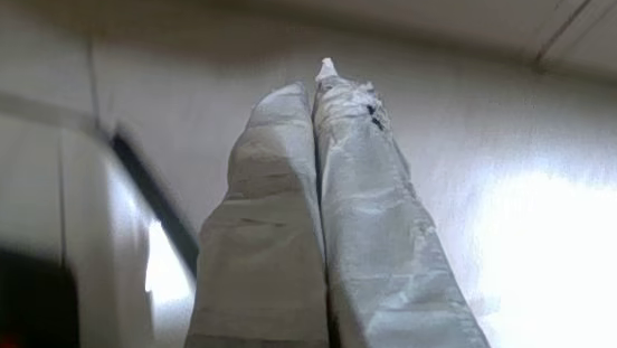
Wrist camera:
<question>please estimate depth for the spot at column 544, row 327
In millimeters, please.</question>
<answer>roughly 650 mm</answer>
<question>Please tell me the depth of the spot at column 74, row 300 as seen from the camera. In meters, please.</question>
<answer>roughly 0.460 m</answer>
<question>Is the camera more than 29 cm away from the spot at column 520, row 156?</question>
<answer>yep</answer>
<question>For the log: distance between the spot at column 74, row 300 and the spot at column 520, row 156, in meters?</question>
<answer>roughly 0.405 m</answer>
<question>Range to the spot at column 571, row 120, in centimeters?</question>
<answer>roughly 65.0 cm</answer>
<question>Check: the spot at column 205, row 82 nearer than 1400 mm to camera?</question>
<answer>yep</answer>
